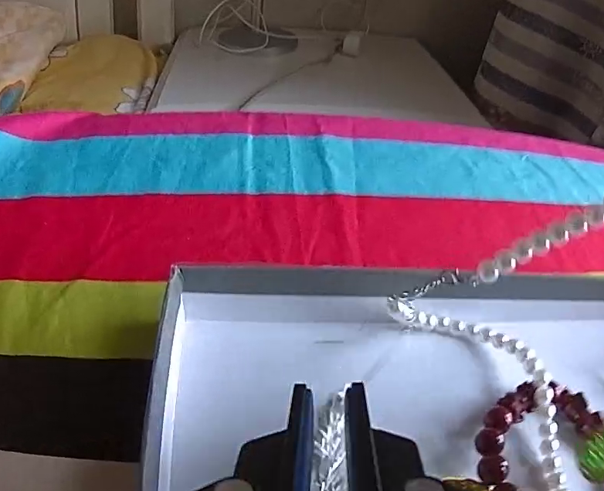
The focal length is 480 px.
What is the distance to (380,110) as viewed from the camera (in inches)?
27.10

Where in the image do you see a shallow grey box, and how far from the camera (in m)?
(170, 363), 0.161 m

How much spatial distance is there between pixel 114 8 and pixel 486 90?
2.435 feet

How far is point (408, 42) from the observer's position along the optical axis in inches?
37.39

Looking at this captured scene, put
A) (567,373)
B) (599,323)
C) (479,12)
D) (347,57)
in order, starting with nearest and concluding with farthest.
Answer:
(567,373), (599,323), (347,57), (479,12)

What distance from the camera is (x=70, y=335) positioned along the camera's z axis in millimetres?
191

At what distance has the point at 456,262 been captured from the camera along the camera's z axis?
24.9 cm

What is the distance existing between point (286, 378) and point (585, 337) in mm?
154

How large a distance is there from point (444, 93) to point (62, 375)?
76.2 cm

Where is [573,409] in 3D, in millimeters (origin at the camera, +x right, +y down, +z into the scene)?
(115, 68, 170)

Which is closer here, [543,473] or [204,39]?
[543,473]

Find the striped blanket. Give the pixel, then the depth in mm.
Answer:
(178, 208), 259 mm

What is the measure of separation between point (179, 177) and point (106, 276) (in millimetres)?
85

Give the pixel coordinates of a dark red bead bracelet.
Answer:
(494, 455)

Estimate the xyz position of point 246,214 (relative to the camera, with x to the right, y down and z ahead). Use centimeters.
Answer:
(-3.1, -1.7, 26.0)

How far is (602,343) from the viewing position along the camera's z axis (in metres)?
0.21

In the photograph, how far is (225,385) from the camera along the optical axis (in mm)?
178

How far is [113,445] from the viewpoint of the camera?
0.16 m

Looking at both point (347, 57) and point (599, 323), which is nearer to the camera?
point (599, 323)

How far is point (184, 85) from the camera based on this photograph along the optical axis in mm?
701

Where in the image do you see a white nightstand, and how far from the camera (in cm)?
(317, 76), 75.1 cm
